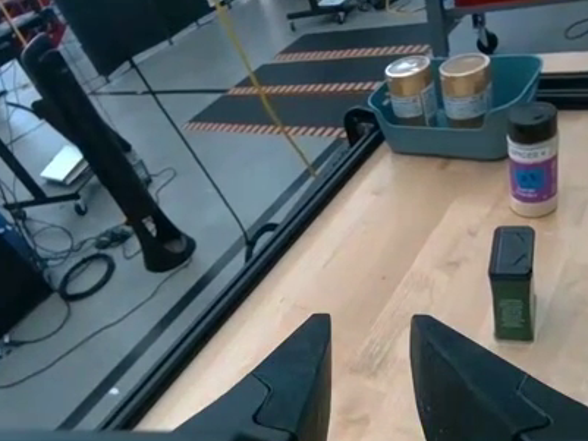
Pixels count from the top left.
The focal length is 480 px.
In this picture, how far from the camera is the purple label?
(A) 6 inches (B) 18 inches (C) 10 inches
=> B
Is the purple label's width under 3.1 inches?
(A) Yes (B) No
=> A
